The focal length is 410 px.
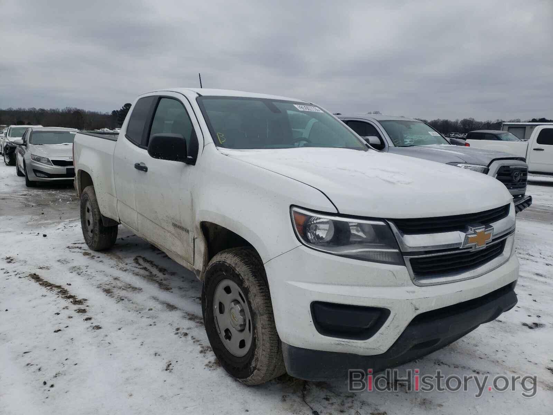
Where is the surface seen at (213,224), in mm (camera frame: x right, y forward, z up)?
(-404, 2596, -107)

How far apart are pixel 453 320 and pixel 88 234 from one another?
4.49 meters

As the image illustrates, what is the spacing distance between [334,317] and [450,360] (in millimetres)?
1353

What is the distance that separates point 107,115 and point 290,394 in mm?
45732

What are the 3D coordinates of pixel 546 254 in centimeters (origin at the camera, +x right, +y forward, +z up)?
(346, 521, -60)

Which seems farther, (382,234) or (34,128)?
(34,128)

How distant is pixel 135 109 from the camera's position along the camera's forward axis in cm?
418

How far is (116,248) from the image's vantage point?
523cm

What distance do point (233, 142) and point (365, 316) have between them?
5.13ft

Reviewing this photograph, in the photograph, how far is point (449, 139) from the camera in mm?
8359

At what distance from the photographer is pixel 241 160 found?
2.48 meters

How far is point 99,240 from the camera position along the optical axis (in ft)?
16.0

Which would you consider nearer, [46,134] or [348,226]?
[348,226]

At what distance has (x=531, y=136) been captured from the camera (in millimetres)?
14211

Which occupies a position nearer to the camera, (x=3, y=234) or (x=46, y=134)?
(x=3, y=234)

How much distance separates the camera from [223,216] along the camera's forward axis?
239cm

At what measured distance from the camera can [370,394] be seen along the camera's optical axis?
2.38 m

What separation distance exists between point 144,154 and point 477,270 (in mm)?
2740

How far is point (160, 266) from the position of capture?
4.59 metres

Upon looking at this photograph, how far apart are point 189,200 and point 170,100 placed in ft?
3.90

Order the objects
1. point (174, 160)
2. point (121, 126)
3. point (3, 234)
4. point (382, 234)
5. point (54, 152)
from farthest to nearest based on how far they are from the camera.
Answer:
point (54, 152)
point (3, 234)
point (121, 126)
point (174, 160)
point (382, 234)

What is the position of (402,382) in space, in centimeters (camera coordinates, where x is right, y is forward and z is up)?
(78, 251, -108)

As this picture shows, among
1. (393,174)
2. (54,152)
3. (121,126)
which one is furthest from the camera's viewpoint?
(54,152)
